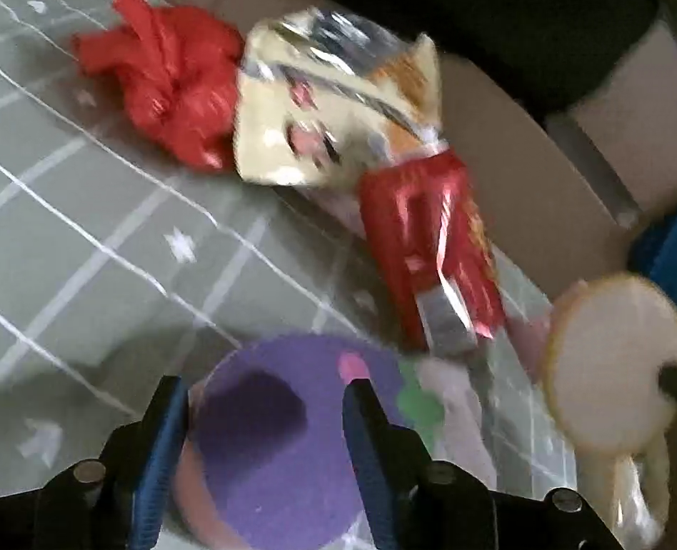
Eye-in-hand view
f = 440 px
- By what amount is the surface at 540,445 deeper than the surface at 423,169 (mm)? Just the number.
= 75
- By what amount is the surface at 402,18 deeper than the surface at 216,527 (mm)? Just the number.
= 192
- By what amount is the surface at 372,29 deeper than the surface at 31,86 (mm)? Just the number.
= 81
- Estimate how far the surface at 423,169 lies from the surface at 402,18 in the physical scene. Report lengths in mm. Just the number.
= 171
- Please verify whether the lens is less than 300mm from the surface at 101,133. (yes/no)
= Yes
- What distance separates the surface at 540,445 from the surface at 216,527 (mm)? Just the number.
= 258
